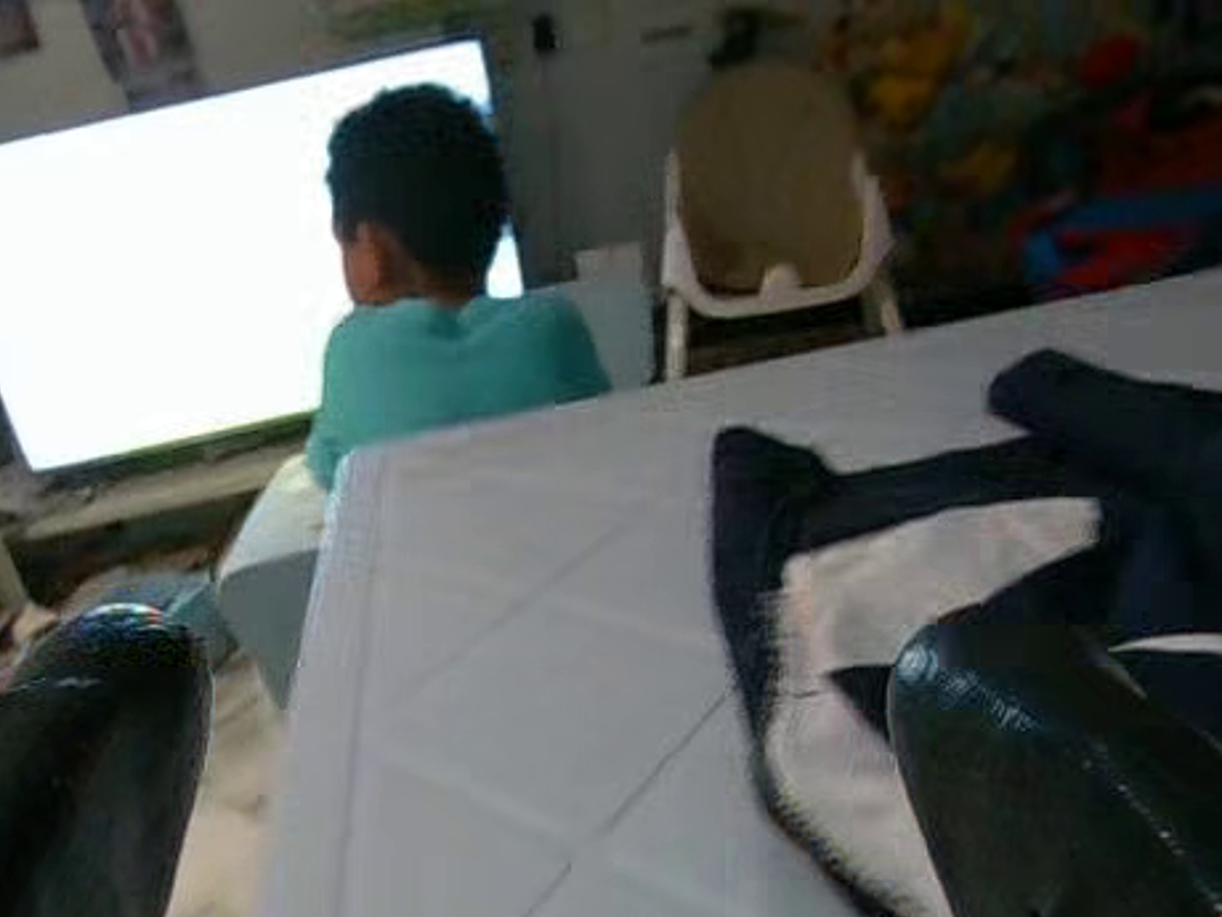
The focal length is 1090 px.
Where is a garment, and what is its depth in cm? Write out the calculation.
Pixel: (413, 365)
Endpoints: (322, 406), (580, 316)
Size in pixels = √((580 - 322)² + (406 - 316)²) = 273 px
True size ≈ 26.8 cm
Depth = focal length × true size / size in pixels = 1090 × 26.8 / 273 = 107.0 cm
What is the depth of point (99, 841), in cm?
7.3
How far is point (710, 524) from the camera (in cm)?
45.3
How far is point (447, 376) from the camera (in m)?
1.011
